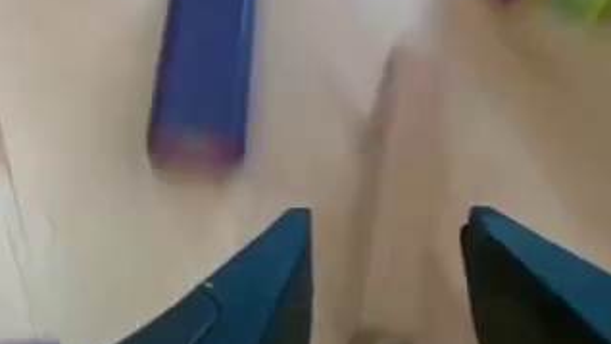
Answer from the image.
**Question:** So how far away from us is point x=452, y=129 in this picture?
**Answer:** approx. 7.1 inches

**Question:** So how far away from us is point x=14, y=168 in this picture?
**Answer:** approx. 6.5 inches

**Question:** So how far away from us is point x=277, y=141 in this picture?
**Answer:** approx. 6.9 inches

